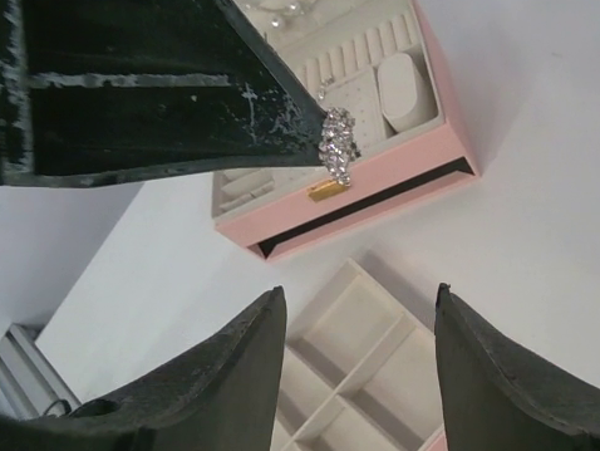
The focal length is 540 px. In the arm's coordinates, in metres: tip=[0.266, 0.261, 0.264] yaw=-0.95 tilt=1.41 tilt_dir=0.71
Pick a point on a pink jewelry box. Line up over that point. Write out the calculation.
Pink jewelry box: at (280, 207)
Going straight down, the gripper lands at: (551, 437)
Gap right in the picture: about -0.187 m
Gap up in the picture: about 0.196 m
Picture right, in the arm's axes = (cos(yaw), sin(yaw)) = (cos(-0.95), sin(-0.95)) = (0.582, -0.813)
Picture up, in the arm's axes = (-sin(yaw), cos(yaw)) = (0.813, 0.582)
Move = gap right * picture right + gap up * picture up = -0.187 * (0.582, -0.813) + 0.196 * (0.813, 0.582) = (0.051, 0.266) m
Target = tip + move = (0.266, 0.261) + (0.051, 0.266) = (0.317, 0.527) m
Distance to move = sqrt(0.051^2 + 0.266^2) = 0.271 m
Already lined up (within 0.02 m)? 0.271 >= 0.02, so no
